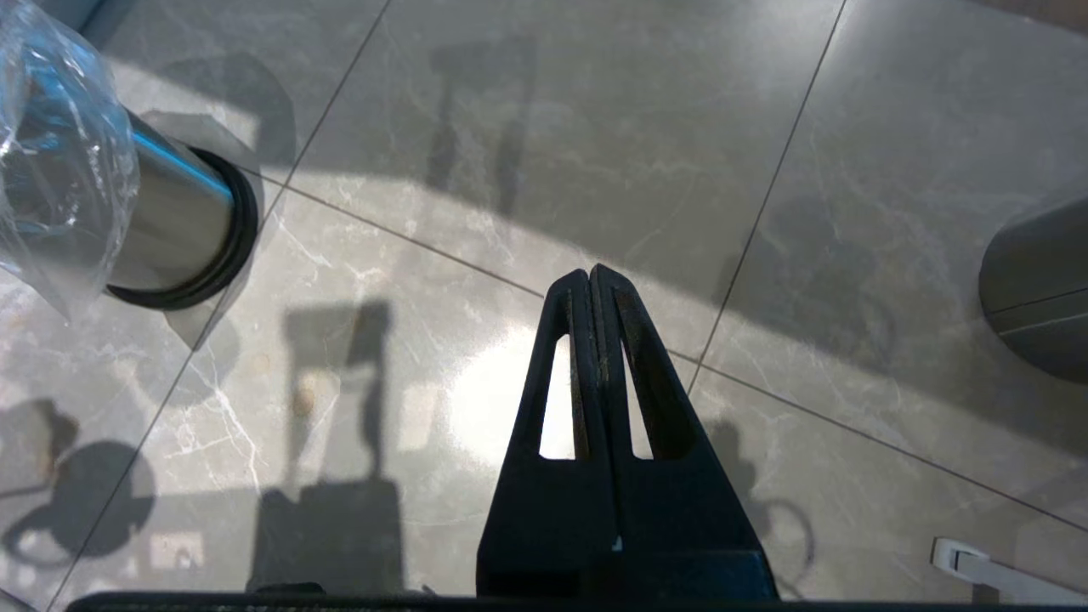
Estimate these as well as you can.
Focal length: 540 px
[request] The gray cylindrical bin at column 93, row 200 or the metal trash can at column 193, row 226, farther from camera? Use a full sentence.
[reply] Checking the gray cylindrical bin at column 93, row 200 against the metal trash can at column 193, row 226, the farther from the camera turns out to be the metal trash can.
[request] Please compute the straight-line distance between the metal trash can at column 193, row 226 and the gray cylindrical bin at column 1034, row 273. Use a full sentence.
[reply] The direct distance between the metal trash can at column 193, row 226 and the gray cylindrical bin at column 1034, row 273 works out to 93.7 centimeters.
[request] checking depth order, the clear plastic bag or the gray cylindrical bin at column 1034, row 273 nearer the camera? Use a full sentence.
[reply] In the comparison between the clear plastic bag and the gray cylindrical bin at column 1034, row 273, the closer to the camera is the clear plastic bag.
